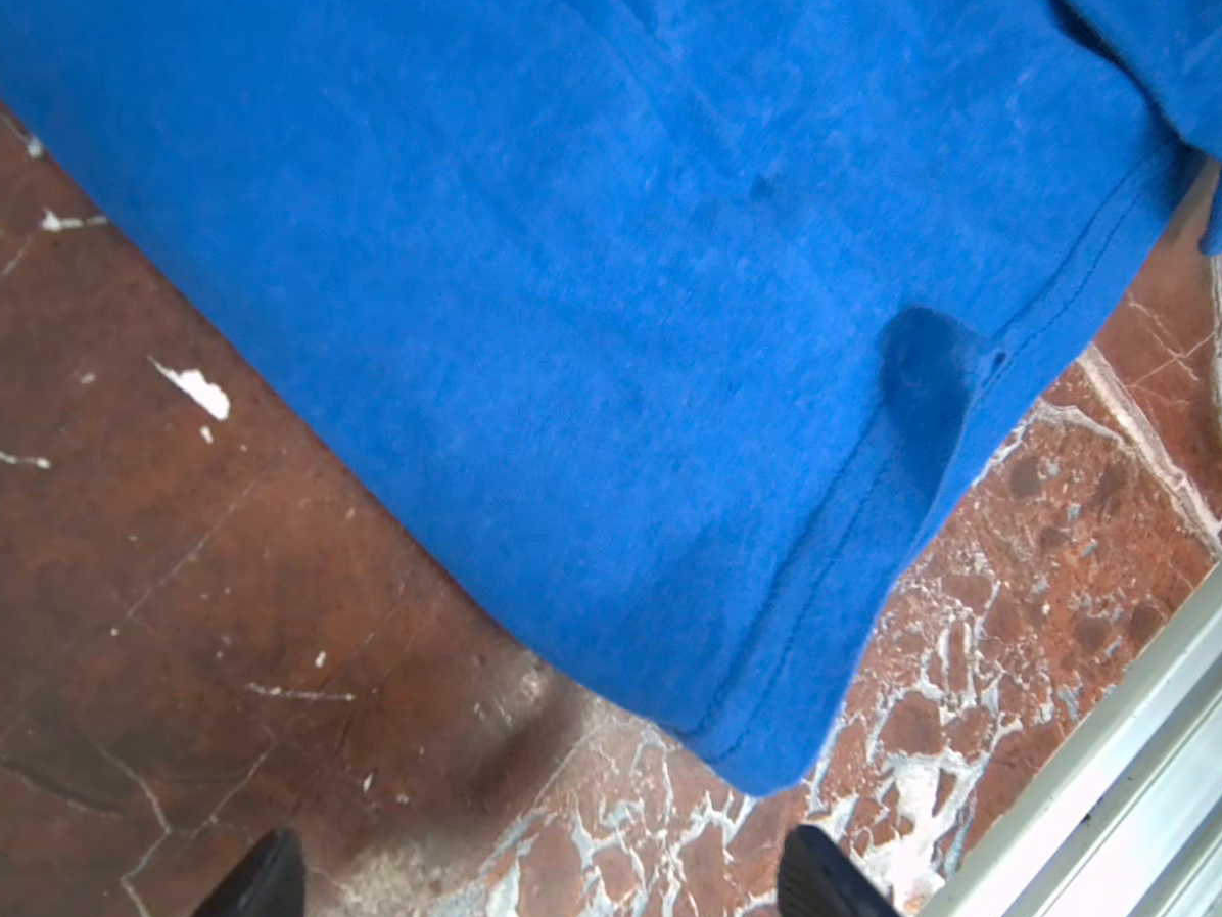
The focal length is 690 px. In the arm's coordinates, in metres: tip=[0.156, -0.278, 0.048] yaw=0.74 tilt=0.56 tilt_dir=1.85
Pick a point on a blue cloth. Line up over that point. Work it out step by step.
Blue cloth: pixel (576, 240)
Where the gripper would land: (480, 765)
Offset right in the image ≈ 0.018 m
Offset up in the image ≈ 0.095 m
Image right, in the arm's axes = (cos(yaw), sin(yaw)) = (cos(0.74), sin(0.74)) = (0.738, 0.674)
Image up, in the arm's axes = (-sin(yaw), cos(yaw)) = (-0.674, 0.738)
Move = offset right * image right + offset up * image up = 0.018 * (0.738, 0.674) + 0.095 * (-0.674, 0.738) = (-0.051, 0.082) m
Goal = tip + move = (0.156, -0.278) + (-0.051, 0.082) = (0.105, -0.196) m
Distance to move = sqrt((-0.051)^2 + 0.082^2) = 0.097 m
Lined up already (within 0.02 m)? 0.097 >= 0.02, so no
